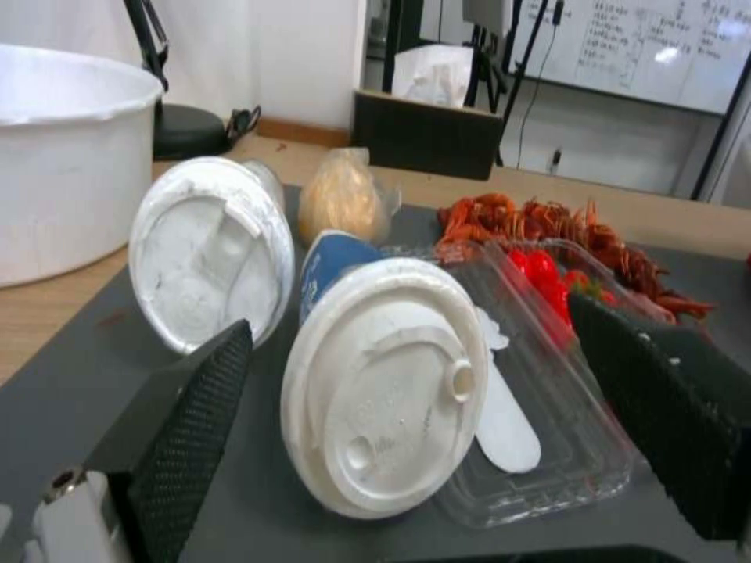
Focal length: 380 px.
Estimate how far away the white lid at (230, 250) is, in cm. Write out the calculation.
True size ≈ 8.3 cm
Edges: (129, 262), (293, 244)
Size in the image = sqrt((293 - 129)^2 + (262 - 244)^2) = 165 px
Distance from the camera = focal length * true size / size in the image = 380 * 8.3 / 165 = 19.1 cm
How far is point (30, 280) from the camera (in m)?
0.263
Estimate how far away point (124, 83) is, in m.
0.362
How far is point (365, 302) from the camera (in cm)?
13.7
